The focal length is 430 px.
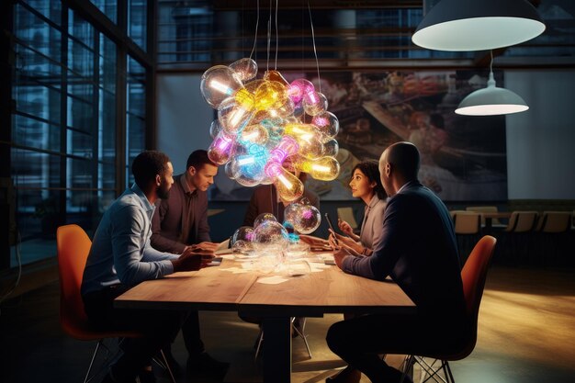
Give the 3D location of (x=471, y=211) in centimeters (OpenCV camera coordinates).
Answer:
(346, 38, 810)

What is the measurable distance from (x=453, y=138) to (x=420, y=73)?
161cm

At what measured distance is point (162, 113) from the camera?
32.3 feet

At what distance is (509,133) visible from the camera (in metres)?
9.41

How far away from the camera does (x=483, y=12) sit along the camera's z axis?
6.60 ft

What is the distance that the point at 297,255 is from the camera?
268 centimetres

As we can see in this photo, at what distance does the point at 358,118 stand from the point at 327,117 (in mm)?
6479

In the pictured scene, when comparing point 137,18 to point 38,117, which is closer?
point 38,117

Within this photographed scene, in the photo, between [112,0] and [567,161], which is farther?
[567,161]

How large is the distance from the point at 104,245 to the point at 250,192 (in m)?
7.24

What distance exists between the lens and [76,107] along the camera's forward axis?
262 inches

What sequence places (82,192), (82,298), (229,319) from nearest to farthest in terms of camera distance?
1. (82,298)
2. (229,319)
3. (82,192)

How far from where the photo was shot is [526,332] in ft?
12.6

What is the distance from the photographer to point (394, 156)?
225cm

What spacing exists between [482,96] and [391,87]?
4439mm

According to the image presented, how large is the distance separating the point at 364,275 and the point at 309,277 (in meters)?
0.27

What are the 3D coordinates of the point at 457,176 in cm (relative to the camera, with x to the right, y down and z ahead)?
(370, -32, 936)

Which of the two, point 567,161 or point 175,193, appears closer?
point 175,193

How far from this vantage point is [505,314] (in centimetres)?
444

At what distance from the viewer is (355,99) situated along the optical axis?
9.58 m

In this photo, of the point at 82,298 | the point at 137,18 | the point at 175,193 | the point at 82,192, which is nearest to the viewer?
the point at 82,298

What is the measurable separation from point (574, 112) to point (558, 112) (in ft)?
1.11

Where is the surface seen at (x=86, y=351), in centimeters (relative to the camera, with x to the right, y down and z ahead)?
(-151, 120, 325)
